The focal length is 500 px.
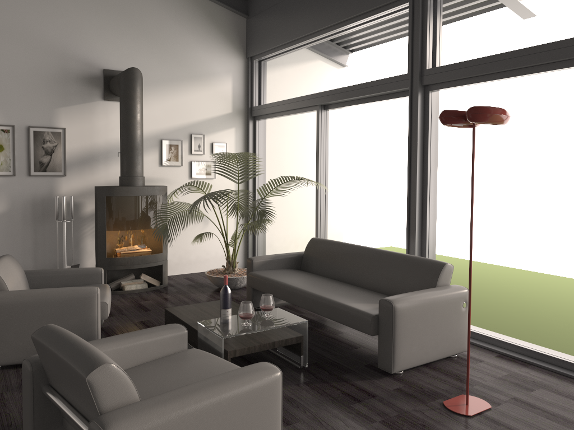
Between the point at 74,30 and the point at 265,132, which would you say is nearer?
the point at 74,30

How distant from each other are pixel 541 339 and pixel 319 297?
6.48 feet

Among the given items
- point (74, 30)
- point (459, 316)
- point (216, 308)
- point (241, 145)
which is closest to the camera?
point (459, 316)

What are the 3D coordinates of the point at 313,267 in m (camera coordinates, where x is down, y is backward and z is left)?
(0.75, -5.13, -0.27)

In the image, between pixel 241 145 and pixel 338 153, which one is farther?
pixel 338 153

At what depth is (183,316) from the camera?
4.00 metres

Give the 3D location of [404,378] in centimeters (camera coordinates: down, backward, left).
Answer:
(126, -342, -81)

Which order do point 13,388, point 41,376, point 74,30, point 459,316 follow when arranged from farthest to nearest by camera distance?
point 74,30 → point 459,316 → point 13,388 → point 41,376

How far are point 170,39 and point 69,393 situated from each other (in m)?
5.42

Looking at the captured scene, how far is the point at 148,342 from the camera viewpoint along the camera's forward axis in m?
2.65

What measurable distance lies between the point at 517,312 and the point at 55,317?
4305mm

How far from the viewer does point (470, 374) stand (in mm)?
3487

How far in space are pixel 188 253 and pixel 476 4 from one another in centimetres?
491

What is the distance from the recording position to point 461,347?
3.80m

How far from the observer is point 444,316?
12.0 ft

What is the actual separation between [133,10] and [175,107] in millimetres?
1312

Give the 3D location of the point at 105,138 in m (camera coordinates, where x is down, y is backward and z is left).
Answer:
(-0.72, -6.20, 2.27)

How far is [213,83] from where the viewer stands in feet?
22.9

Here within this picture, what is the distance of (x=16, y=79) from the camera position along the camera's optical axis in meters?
5.64

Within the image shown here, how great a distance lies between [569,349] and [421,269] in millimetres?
1351

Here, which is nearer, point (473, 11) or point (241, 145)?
point (473, 11)

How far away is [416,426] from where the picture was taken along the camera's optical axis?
2.77 m

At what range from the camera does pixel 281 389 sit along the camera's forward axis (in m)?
2.24
